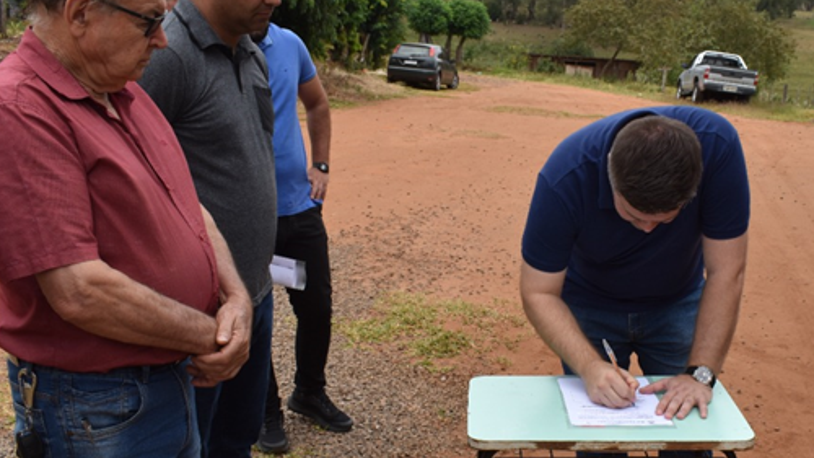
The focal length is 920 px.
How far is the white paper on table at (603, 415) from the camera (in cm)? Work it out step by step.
Opposite edges: (566, 416), (672, 420)
Actual size ≈ 30.2 cm
Size in the image = √((672 - 566)² + (420 - 416)²) = 106 px
Depth = focal length × actual size / size in the image = 920 × 30.2 / 106 = 262.1 cm
